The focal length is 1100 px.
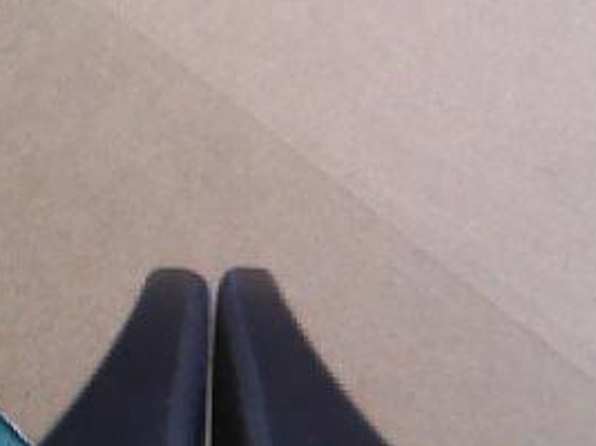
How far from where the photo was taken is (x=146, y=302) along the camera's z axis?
0.361 feet

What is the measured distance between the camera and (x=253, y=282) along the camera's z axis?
0.381ft

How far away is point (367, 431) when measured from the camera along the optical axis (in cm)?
9.1

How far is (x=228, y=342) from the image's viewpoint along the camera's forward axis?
0.103 meters

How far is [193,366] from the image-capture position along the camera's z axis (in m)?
0.098

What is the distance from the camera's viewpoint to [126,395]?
0.303 ft
